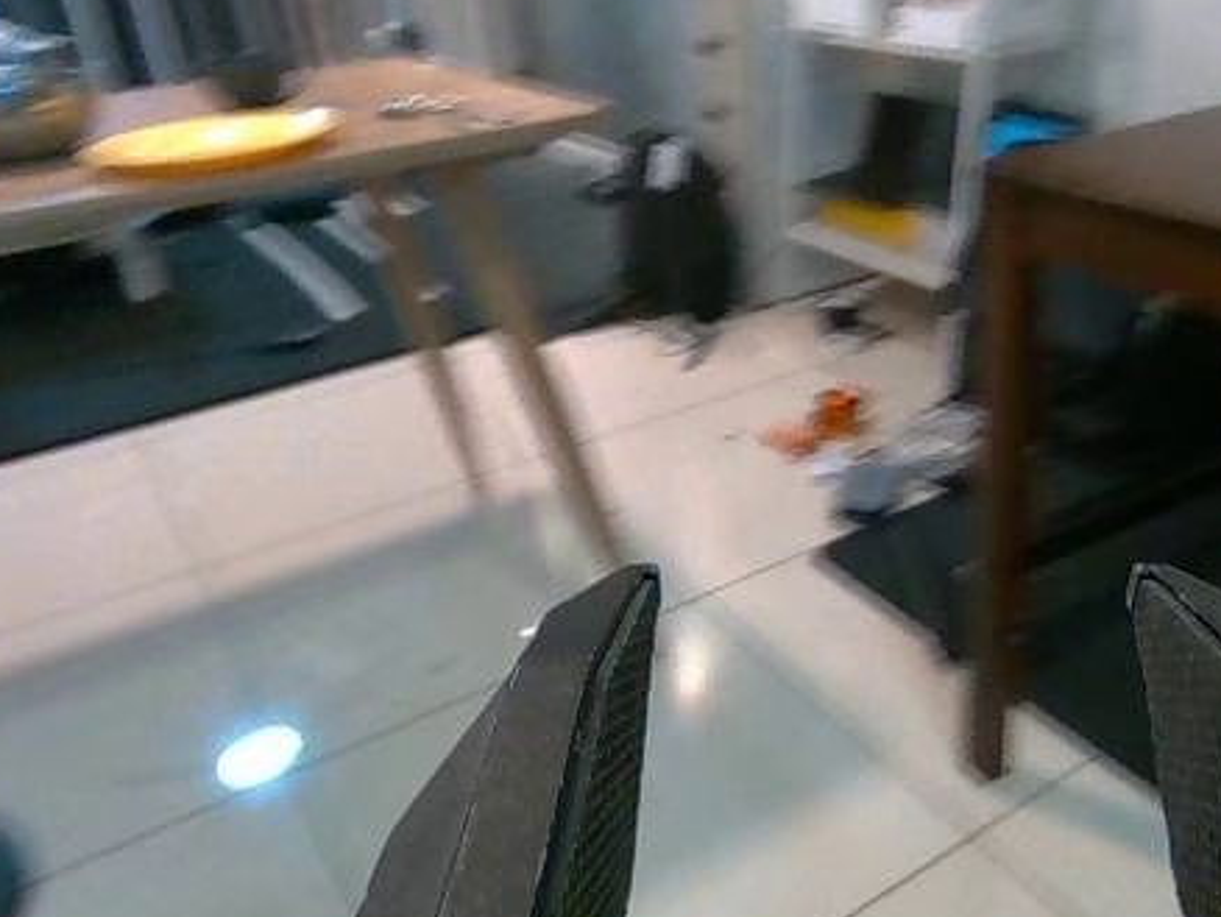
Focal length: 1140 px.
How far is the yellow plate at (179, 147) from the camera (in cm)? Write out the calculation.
Real size ≈ 21.4 cm
Edge pixels: (79, 160), (336, 129)
Apparent size = √((336 - 79)² + (160 - 129)²) = 259 px
Distance from the camera = focal length · real size / apparent size = 1140 · 21.4 / 259 = 94.2 cm
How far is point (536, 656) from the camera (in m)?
0.093
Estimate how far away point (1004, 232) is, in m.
0.906
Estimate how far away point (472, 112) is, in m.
1.062
